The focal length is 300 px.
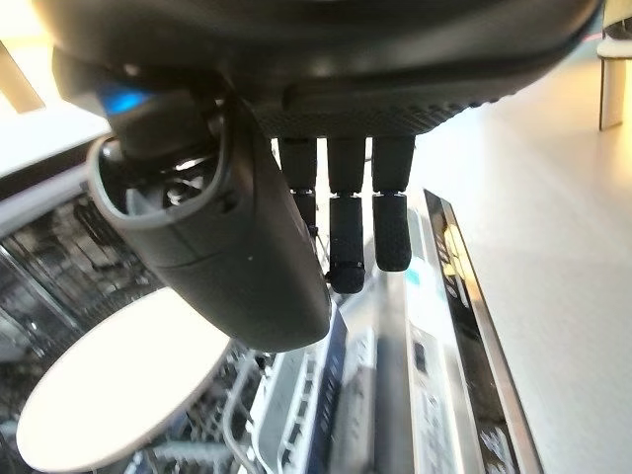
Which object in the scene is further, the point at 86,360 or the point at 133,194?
the point at 86,360

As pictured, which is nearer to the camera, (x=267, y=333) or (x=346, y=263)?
(x=267, y=333)

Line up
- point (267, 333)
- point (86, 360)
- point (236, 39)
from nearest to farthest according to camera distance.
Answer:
point (236, 39)
point (267, 333)
point (86, 360)

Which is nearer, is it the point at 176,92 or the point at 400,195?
the point at 176,92

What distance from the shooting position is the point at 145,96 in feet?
0.153

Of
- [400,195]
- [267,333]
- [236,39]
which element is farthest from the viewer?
[400,195]

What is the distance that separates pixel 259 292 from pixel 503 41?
0.215ft

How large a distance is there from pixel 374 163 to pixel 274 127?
0.057m

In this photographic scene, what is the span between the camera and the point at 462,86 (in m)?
0.061

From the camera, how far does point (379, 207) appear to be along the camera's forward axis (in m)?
0.134

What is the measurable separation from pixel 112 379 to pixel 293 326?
35.7 cm

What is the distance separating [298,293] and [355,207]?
7.6 cm

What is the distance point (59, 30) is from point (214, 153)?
0.025m

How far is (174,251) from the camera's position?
0.182 ft

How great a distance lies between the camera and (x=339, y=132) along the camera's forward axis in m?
0.091

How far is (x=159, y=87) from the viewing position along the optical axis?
0.046 metres

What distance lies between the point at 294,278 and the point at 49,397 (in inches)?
15.83

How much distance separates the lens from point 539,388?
0.283m

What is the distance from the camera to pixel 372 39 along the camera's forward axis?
0.045m

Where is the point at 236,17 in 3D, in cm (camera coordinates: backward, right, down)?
(-4.3, -1.1, -3.2)

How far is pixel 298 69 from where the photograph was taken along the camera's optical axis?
48 millimetres

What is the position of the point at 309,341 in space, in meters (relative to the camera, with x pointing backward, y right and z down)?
(-0.093, -0.002, 0.029)

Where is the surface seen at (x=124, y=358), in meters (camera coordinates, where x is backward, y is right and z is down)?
(-0.363, -0.229, 0.136)
